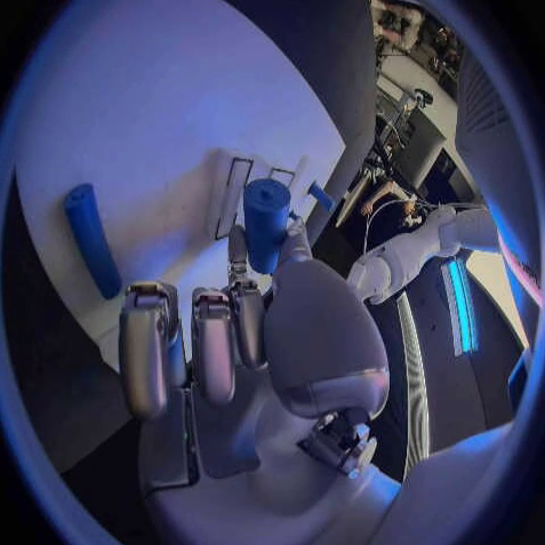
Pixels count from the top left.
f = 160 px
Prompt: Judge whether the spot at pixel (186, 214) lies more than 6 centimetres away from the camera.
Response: yes

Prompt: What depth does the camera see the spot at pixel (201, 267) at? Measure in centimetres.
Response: The camera is 13.9 centimetres from the spot at pixel (201, 267).

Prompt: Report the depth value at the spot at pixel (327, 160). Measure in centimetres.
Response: Maybe 21.5 centimetres.

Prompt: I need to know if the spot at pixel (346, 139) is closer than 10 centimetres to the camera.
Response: no

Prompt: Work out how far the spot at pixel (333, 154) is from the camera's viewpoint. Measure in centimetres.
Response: It's about 21.7 centimetres away.

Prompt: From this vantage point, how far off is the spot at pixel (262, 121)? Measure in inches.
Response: Maybe 3.4 inches.

